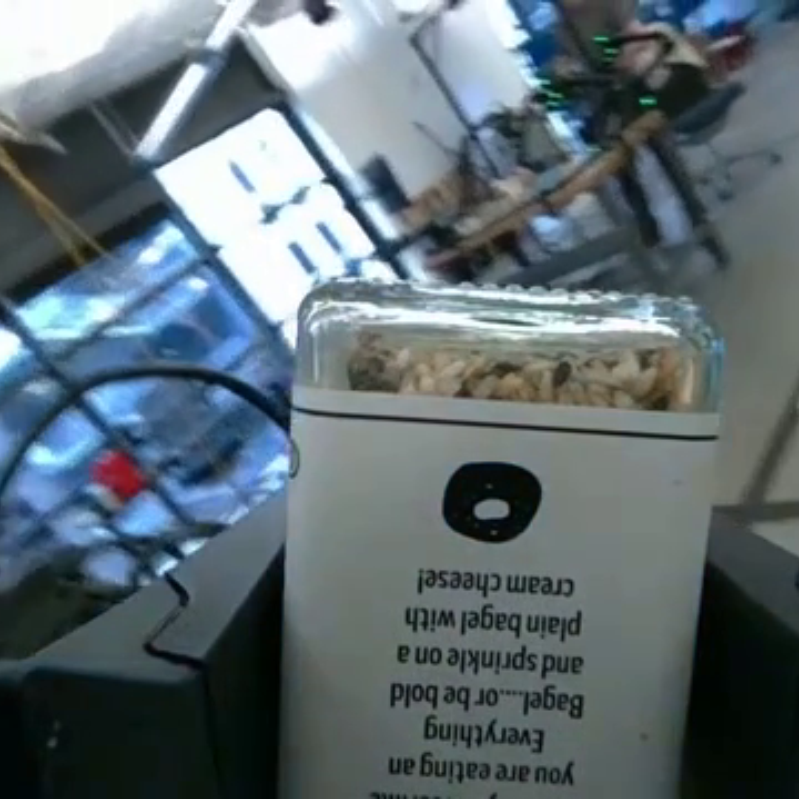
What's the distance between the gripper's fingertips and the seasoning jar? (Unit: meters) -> 0.039
